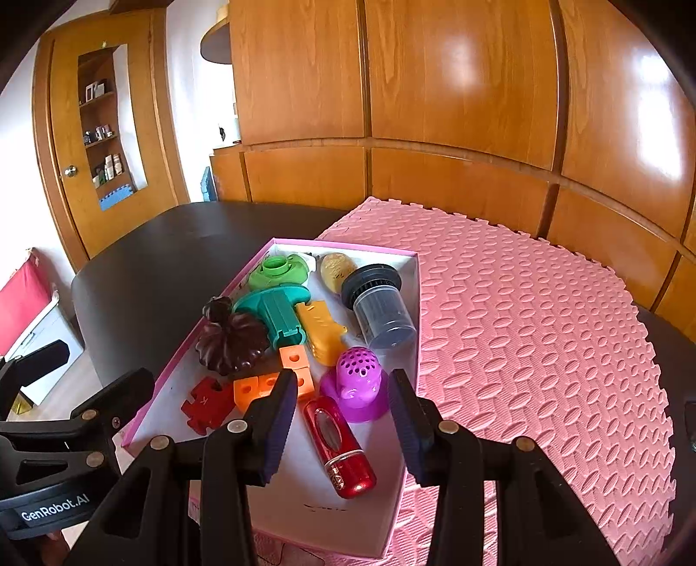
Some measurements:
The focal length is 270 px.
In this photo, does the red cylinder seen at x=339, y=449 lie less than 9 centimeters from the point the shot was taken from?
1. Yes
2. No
2.
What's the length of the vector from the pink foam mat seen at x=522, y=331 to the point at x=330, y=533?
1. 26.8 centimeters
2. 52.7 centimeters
1.
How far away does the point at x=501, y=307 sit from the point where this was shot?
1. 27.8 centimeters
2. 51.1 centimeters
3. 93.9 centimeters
1.
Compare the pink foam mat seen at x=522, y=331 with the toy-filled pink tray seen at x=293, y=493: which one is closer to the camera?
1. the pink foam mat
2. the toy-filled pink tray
2.
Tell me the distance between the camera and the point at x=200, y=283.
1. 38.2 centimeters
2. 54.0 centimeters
1.
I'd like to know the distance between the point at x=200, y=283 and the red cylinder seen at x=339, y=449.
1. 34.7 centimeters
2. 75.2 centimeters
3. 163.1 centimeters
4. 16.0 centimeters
1.
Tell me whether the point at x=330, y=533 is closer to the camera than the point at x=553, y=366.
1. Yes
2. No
1.
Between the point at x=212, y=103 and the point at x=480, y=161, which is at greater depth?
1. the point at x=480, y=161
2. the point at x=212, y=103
2.
